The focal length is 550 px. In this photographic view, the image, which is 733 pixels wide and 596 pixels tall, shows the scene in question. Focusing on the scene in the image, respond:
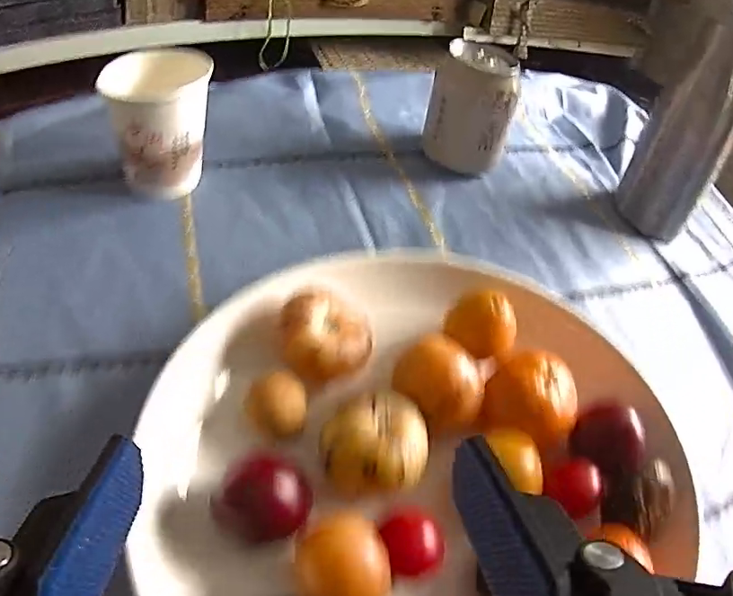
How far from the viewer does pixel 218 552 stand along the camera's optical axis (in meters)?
0.196

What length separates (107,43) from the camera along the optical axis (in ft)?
3.291

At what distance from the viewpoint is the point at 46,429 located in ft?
0.743

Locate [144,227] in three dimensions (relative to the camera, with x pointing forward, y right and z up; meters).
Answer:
(0.327, -0.139, 0.045)

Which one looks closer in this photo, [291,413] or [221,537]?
[221,537]

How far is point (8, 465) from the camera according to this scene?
209mm

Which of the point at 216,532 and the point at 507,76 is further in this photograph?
the point at 507,76

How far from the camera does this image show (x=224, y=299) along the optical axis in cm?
29.9

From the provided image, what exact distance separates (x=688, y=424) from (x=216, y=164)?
36.3 cm

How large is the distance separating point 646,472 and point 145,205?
32.9 centimetres

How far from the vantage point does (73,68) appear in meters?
1.053

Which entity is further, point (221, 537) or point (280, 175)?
point (280, 175)

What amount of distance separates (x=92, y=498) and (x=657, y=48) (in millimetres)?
1874

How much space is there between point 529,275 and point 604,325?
59 mm

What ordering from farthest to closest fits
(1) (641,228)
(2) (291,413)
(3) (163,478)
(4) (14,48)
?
(4) (14,48), (1) (641,228), (2) (291,413), (3) (163,478)

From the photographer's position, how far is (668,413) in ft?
0.817

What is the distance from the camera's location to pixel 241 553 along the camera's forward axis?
19.9 centimetres

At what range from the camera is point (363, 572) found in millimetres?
175

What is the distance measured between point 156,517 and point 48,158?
0.990 ft

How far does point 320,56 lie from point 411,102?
85.6 cm

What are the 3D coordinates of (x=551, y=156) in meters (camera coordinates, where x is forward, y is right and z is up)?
(0.462, 0.166, 0.124)

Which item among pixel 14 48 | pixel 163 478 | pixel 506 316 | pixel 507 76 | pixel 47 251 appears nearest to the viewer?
pixel 163 478

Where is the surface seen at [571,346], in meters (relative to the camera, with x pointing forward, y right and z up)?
(0.282, 0.111, -0.025)
